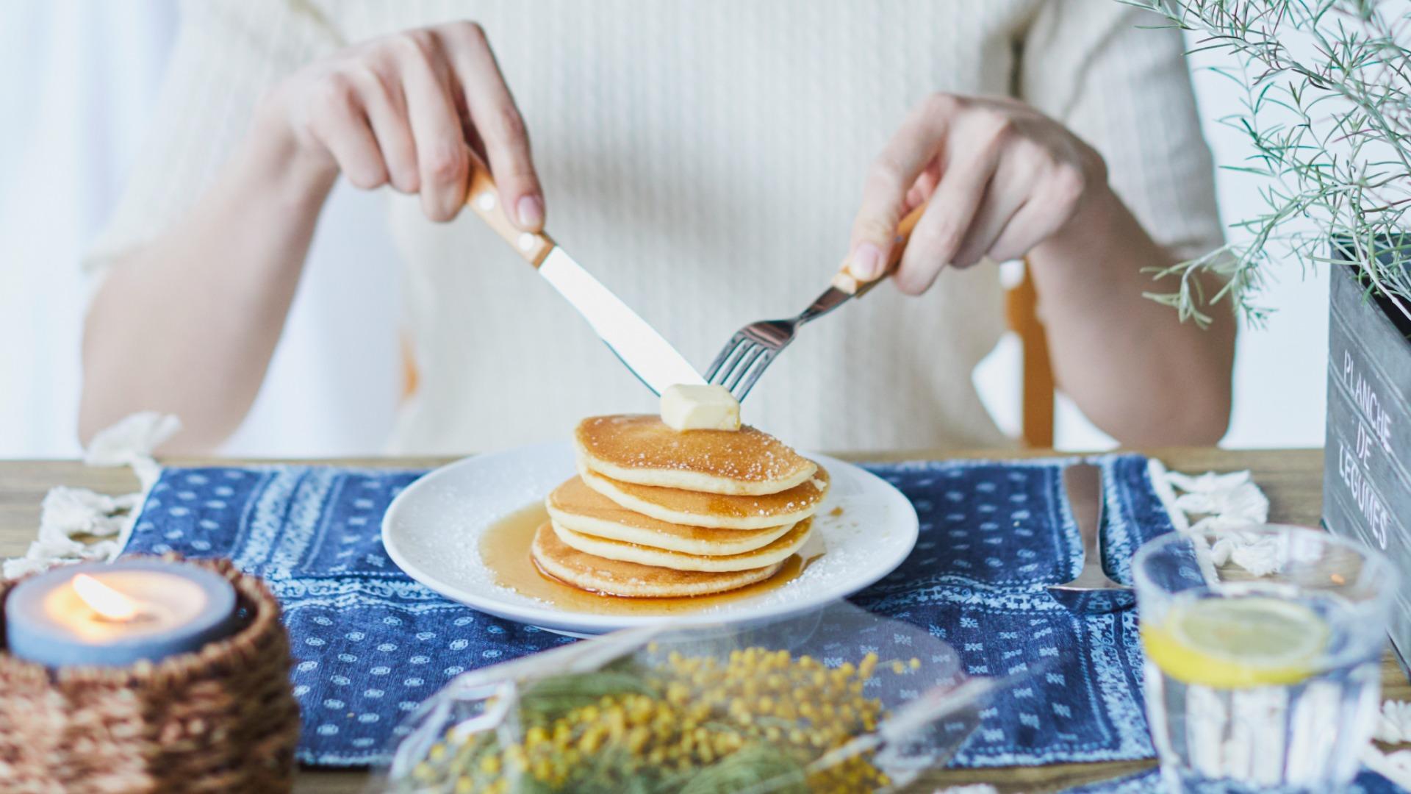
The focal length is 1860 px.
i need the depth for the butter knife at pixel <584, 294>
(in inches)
Somewhere near 35 in.
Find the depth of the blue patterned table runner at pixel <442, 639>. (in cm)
Looks like 75 cm.
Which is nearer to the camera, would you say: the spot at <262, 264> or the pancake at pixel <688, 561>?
Should be the pancake at pixel <688, 561>.
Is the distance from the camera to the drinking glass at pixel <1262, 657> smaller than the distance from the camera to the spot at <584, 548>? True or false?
true
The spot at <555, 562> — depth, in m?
0.77 m, roughly.
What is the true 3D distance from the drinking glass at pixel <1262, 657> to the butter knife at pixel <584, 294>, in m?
Roughly 0.41 m in a straight line.
